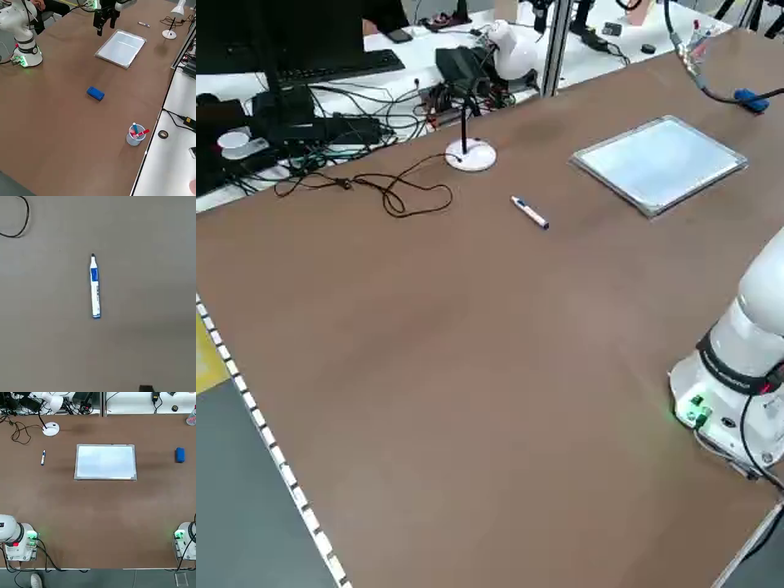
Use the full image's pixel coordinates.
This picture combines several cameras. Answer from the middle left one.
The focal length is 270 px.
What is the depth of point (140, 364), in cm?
58.9
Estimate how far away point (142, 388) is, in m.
0.14
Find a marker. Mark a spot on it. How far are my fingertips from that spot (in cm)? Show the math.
Where the fingertips would meet: at (61, 389), depth ≈ 15.6 cm
Marker: at (95, 286), depth ≈ 56.5 cm
Ahead = object depth - fingertip depth = 56.5 - 15.6 = 40.9 cm
Right of the fingertips ≈ 5.0 cm
Down from the fingertips ≈ -8.4 cm
Straight-line distance = √(ahead² + right² + down²) = √(40.9² + 5.0² + (-8.4)²) = 42.1 cm
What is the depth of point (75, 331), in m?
0.59
